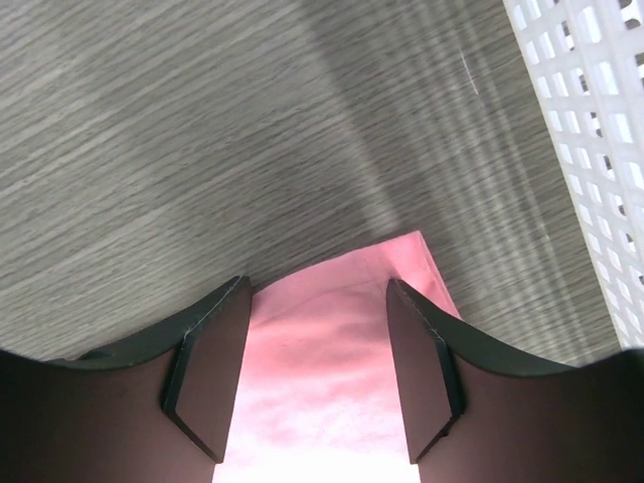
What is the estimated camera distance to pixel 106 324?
0.518 feet

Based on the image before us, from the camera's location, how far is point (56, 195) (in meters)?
0.147

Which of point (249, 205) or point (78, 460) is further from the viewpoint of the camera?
point (249, 205)

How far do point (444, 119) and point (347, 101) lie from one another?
35mm

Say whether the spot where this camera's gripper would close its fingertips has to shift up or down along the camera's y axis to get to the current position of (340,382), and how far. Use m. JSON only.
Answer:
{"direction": "down", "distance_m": 0.039}

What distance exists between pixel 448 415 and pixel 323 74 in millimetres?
112

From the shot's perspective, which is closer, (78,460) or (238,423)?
(78,460)

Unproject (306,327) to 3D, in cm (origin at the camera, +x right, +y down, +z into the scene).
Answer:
(-0.7, 3.4, 15.5)

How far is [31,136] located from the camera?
0.467 ft

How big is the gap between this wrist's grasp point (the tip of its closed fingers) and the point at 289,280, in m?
0.011

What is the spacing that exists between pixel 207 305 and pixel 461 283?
3.75 inches

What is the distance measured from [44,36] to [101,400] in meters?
0.140

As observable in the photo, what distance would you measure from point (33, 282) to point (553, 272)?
0.204m

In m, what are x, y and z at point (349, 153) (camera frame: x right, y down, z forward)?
(0.009, -0.032, 0.142)

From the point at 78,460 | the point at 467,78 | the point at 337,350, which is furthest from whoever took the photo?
the point at 337,350

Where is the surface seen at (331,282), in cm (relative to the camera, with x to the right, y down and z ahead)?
(0.3, 1.6, 15.2)

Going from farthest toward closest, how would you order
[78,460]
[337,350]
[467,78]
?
[337,350] → [467,78] → [78,460]

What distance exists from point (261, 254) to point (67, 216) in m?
0.075

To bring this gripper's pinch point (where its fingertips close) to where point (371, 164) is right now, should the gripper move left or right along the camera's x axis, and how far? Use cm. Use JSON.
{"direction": "right", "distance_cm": 2.0}

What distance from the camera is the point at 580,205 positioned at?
136mm

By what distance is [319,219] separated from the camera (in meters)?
0.147

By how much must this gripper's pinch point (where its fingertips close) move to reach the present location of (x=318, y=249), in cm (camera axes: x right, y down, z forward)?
(0.1, -1.5, 0.0)

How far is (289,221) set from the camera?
0.148 m

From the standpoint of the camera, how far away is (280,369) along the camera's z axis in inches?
6.24

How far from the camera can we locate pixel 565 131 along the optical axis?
4.90 inches

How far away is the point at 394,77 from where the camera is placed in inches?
5.36
